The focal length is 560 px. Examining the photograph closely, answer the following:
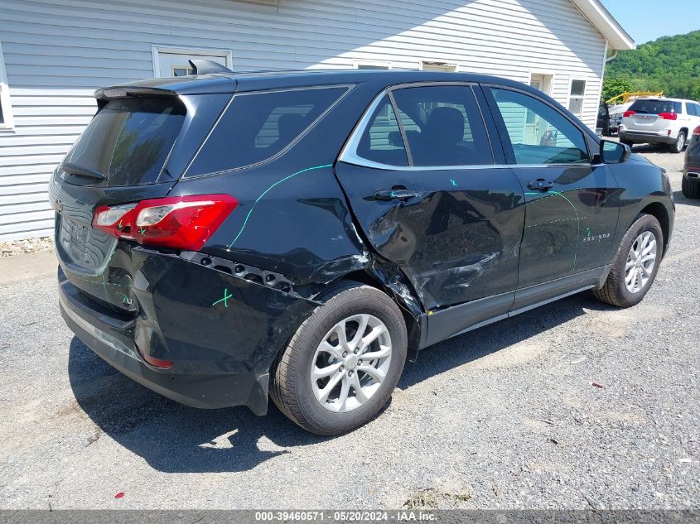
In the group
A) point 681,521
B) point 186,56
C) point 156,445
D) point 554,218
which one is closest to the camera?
point 681,521

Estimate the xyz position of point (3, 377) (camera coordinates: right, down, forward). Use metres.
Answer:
(-2.24, 0.75, 3.63)

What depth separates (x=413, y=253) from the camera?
307 centimetres

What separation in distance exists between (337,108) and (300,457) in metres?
1.78

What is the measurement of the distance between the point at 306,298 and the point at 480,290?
1.30 m

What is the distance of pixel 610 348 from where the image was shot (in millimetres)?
4055

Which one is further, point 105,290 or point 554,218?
point 554,218

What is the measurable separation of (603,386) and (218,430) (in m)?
2.35

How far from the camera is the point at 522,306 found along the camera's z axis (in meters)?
3.82

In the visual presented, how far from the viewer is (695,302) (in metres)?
4.98

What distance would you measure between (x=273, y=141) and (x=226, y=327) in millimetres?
895

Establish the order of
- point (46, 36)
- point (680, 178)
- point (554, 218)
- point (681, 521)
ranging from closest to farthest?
1. point (681, 521)
2. point (554, 218)
3. point (46, 36)
4. point (680, 178)

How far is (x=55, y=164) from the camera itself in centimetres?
730

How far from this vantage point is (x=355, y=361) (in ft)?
9.62

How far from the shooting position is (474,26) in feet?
41.9

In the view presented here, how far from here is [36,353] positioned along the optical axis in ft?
13.0

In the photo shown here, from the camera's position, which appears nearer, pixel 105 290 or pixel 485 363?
pixel 105 290

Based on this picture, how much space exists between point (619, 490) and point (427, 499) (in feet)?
2.91

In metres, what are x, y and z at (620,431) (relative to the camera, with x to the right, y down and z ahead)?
(1.46, 0.92, 3.03)

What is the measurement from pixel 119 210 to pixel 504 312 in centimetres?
244

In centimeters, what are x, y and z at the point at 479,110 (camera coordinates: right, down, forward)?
(81, -95, 351)

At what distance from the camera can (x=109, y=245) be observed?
254 centimetres

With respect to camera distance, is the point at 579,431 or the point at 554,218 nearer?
the point at 579,431
